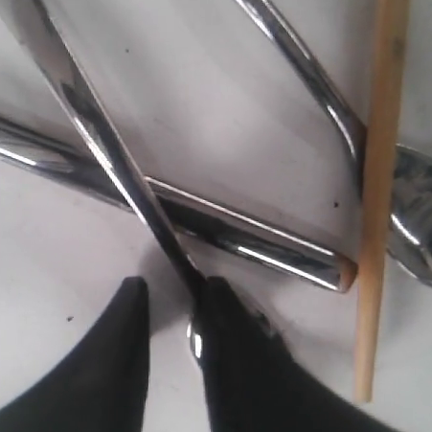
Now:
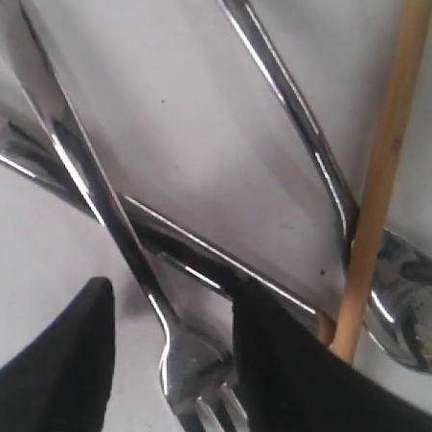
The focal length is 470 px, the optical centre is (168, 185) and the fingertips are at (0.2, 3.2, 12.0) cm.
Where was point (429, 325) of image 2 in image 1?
out of view
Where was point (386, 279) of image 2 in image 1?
[406, 199]
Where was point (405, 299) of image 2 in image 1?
[431, 217]
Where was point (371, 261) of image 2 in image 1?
[386, 184]
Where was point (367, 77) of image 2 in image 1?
out of view
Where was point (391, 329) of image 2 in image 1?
[418, 251]
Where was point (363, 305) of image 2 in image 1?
[384, 232]
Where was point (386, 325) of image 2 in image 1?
[412, 248]
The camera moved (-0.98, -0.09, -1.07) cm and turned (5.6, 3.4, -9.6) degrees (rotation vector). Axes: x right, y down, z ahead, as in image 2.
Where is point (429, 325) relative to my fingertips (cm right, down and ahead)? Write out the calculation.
Match in image 1: out of view, so can't triangulate
Depth by eye: about 12.0 cm
Right of the camera = (x - centre x) * depth / focal length = (429 - 168) * 12.0 / 470 = 6.7 cm
Down from the camera = (y - centre y) * depth / focal length = (325 - 185) * 12.0 / 470 = 3.6 cm
From the fingertips = (right, down, depth) - fingertips = (6.7, 3.6, 12.0) - (0.2, 3.2, 12.0) = (6.5, 0.4, 0.0) cm
Is that point where the fingertips would close? no
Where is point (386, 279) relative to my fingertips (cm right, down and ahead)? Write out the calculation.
Match in image 1: (406, 199)
Lens distortion: small
With the camera's turn undone = (406, 199) rotated by (-5.6, -3.4, 9.6) degrees = (365, 281)
Parallax in x = 365 - 386 = -21 px
Pixels from centre = 365 - 168 = 197 px
Depth = (focal length * move right - pixels from centre * move ahead) / parallax = (470 * (-0.98) - 197 * (-1.07)) / (-21) = (-460.6 - (-210.79)) / (-21) = -249.81 / (-21) = 11.9 cm
Right of the camera = (x - centre x) * depth / focal length = (386 - 168) * 11.9 / 470 = 5.5 cm
Down from the camera = (y - centre y) * depth / focal length = (279 - 185) * 11.9 / 470 = 2.4 cm
From the fingertips = (right, down, depth) - fingertips = (5.5, 2.4, 11.9) - (0.2, 3.2, 12.0) = (5.3, -0.8, -0.1) cm
Is that point where the fingertips would close? no
